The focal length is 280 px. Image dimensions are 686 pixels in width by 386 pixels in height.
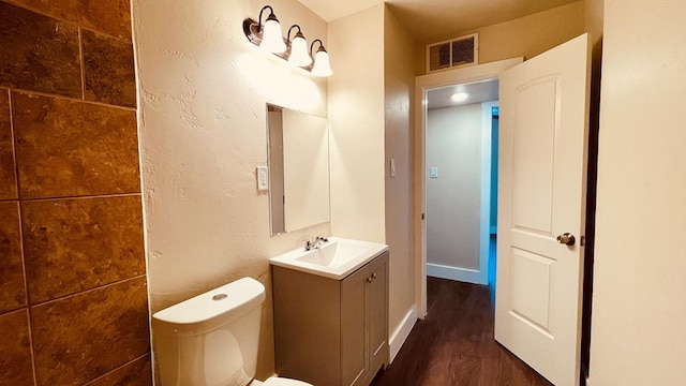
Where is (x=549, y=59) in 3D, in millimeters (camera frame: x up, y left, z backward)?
(774, -1196, -1629)

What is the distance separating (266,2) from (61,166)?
1.22 m

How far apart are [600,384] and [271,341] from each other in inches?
62.4

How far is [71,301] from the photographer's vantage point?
856mm

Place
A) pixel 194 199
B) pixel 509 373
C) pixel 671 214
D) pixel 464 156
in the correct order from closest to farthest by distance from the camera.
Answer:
1. pixel 671 214
2. pixel 194 199
3. pixel 509 373
4. pixel 464 156

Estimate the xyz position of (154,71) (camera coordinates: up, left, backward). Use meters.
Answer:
(0.46, 0.71, -1.07)

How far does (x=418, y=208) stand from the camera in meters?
2.38

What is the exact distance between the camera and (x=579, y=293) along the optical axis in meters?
1.53

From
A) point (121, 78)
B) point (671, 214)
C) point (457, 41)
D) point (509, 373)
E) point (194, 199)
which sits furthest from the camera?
point (457, 41)

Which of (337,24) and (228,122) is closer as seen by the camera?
(228,122)

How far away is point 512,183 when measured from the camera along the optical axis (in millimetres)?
1905

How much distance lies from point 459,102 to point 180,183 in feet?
9.54

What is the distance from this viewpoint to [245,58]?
1.40 metres

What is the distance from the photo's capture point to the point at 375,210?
73.0 inches

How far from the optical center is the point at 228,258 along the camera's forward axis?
1365 mm

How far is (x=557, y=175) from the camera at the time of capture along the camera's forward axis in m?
1.61

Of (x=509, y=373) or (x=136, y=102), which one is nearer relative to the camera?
(x=136, y=102)

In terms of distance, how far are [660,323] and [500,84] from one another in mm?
1658

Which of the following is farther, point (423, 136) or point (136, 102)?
point (423, 136)

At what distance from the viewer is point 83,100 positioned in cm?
87

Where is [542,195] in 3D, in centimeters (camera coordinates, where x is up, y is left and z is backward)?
(-2, -121, -170)

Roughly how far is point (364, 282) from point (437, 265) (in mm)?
2153

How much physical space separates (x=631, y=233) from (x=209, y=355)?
1573mm
